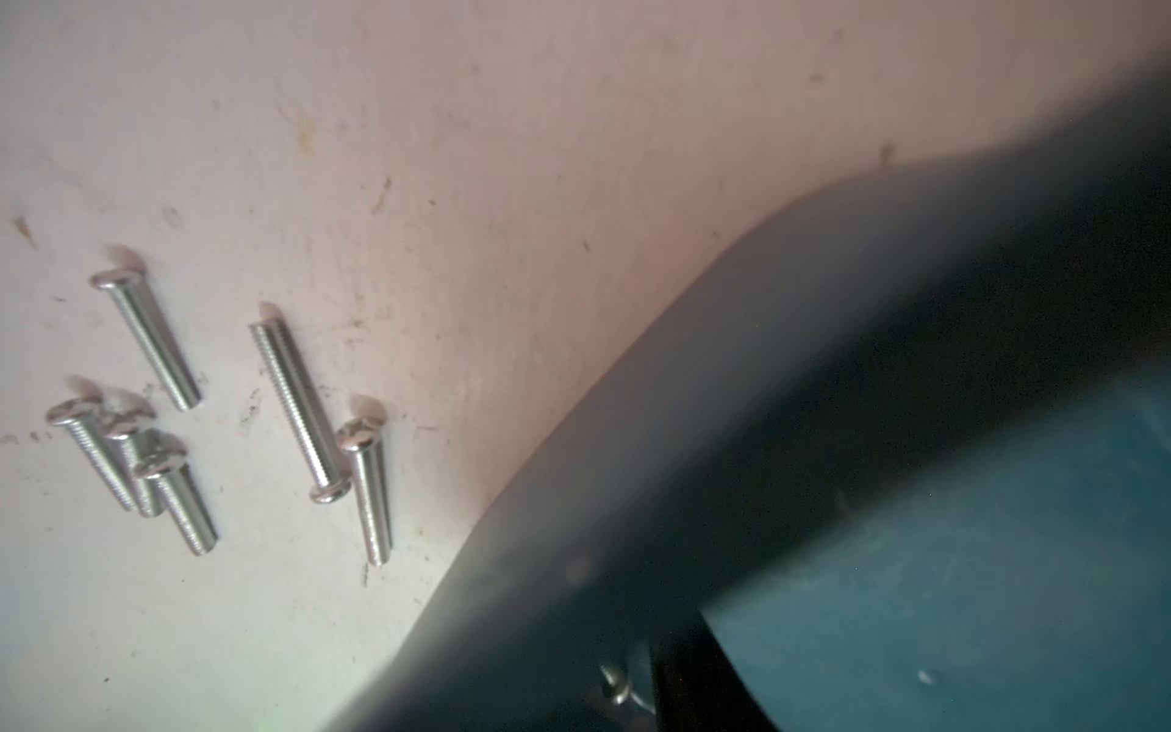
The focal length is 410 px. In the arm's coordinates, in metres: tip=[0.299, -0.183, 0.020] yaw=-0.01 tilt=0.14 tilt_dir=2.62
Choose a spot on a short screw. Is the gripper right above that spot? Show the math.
Short screw: at (164, 468)
Going straight down, the gripper lands at: (592, 549)
Error right in the picture ≈ -0.116 m
Error up in the picture ≈ 0.016 m
Picture right, in the arm's axes = (cos(yaw), sin(yaw)) = (cos(-0.01), sin(-0.01)) = (1.000, -0.010)
Picture up, in the arm's axes = (-sin(yaw), cos(yaw)) = (0.010, 1.000)
Move = error right × picture right + error up × picture up = -0.116 × (1.000, -0.010) + 0.016 × (0.010, 1.000) = (-0.116, 0.017) m
Target = tip + move = (0.299, -0.183) + (-0.116, 0.017) = (0.183, -0.166) m
Distance to move = √((-0.116)² + 0.017²) = 0.117 m
Lined up (within 0.02 m)? 0.117 ≥ 0.02, so no
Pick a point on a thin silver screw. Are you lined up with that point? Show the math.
Thin silver screw: at (124, 283)
Going straight down, the gripper lands at: (592, 549)
Error right in the picture ≈ -0.102 m
Error up in the picture ≈ 0.064 m
Picture right, in the arm's axes = (cos(yaw), sin(yaw)) = (cos(-0.01), sin(-0.01)) = (1.000, -0.010)
Picture up, in the arm's axes = (-sin(yaw), cos(yaw)) = (0.010, 1.000)
Move = error right × picture right + error up × picture up = -0.102 × (1.000, -0.010) + 0.064 × (0.010, 1.000) = (-0.101, 0.065) m
Target = tip + move = (0.299, -0.183) + (-0.101, 0.065) = (0.198, -0.118) m
Distance to move = √((-0.101)² + 0.065²) = 0.120 m
Lined up (within 0.02 m)? 0.120 ≥ 0.02, so no
